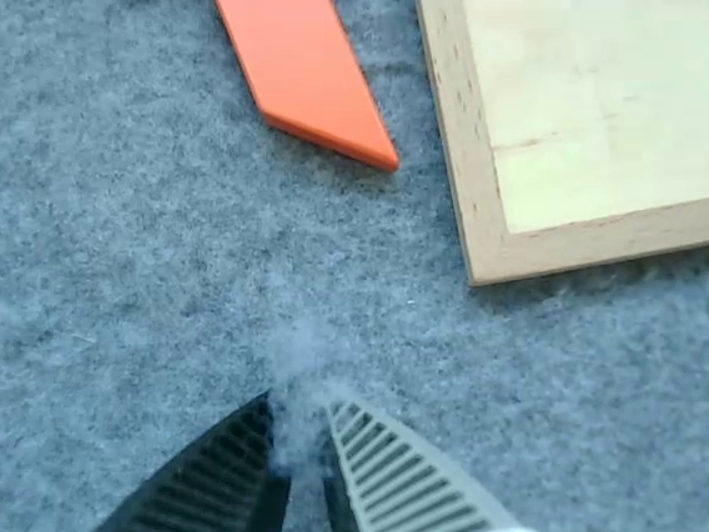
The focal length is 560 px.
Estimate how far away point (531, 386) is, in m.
0.125
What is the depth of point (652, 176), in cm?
12.4
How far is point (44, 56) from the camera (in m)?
0.146
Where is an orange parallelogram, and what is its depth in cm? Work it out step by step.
Position in the image: (308, 86)
Edge pixels: (257, 105), (357, 63)
Apparent span = sqrt((357 - 257)**2 + (105 - 63)**2) = 108 px
True span ~ 2.4 cm
Distance = focal length * true span / apparent span = 560 * 2.4 / 108 = 12.4 cm
